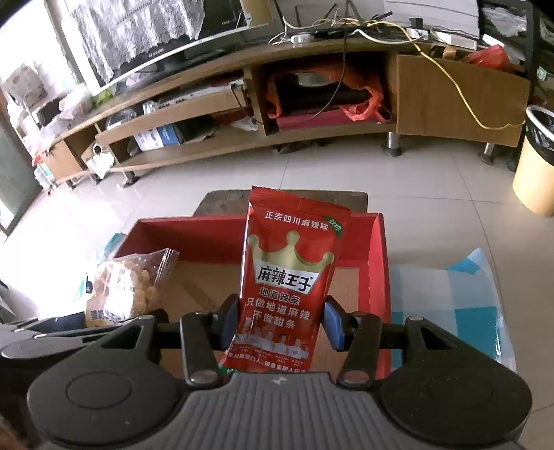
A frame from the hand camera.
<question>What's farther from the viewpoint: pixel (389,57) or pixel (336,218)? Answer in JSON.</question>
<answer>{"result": "pixel (389,57)"}</answer>
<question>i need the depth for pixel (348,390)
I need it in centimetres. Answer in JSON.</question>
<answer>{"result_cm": 5.2}</answer>
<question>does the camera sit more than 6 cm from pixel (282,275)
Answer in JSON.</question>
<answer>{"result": true}</answer>
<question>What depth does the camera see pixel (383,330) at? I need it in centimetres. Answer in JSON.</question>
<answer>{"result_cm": 8.6}</answer>
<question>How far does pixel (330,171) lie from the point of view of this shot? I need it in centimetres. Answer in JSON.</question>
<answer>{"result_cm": 77.4}</answer>
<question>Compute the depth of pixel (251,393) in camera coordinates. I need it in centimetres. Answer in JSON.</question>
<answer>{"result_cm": 5.1}</answer>
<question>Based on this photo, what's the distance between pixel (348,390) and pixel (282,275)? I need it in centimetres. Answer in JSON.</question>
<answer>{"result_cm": 8.1}</answer>
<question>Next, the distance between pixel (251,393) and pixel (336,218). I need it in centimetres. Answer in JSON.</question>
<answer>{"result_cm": 9.8}</answer>
